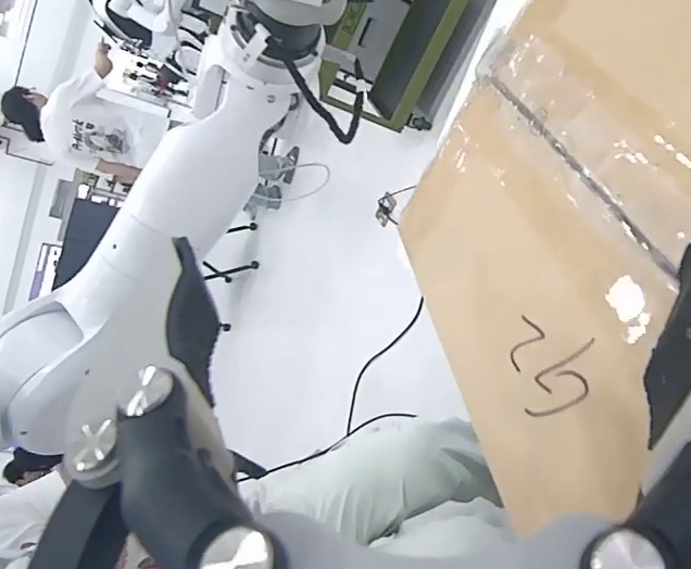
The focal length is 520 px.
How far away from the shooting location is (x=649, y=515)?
0.061m

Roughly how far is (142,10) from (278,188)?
1.262 metres

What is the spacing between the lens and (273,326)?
3.017m

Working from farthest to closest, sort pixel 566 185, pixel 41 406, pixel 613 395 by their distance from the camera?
pixel 41 406, pixel 566 185, pixel 613 395

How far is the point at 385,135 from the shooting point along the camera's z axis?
2.283 meters

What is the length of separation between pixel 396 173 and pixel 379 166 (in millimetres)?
172

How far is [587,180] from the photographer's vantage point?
18.9cm

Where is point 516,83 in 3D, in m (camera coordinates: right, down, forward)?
(0.082, -0.101, 0.240)

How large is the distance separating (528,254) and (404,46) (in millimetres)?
1773

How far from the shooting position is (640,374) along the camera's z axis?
0.520 feet

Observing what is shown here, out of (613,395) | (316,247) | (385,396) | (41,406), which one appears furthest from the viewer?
(316,247)

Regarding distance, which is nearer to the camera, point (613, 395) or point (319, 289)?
point (613, 395)

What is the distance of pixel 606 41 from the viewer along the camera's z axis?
0.188 meters

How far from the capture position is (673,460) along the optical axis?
0.066 meters

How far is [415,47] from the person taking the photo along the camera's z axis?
5.635 ft

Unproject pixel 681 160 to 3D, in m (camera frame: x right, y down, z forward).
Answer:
(0.110, -0.040, 0.151)

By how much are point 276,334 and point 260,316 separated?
366mm

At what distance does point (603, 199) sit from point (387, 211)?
74.31 inches

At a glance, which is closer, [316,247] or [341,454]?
[341,454]

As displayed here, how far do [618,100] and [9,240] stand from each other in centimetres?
710.8

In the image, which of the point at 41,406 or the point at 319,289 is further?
the point at 319,289

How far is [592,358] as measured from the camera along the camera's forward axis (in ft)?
0.582

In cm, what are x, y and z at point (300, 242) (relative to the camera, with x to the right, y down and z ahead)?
(-26.6, -23.5, 294.6)
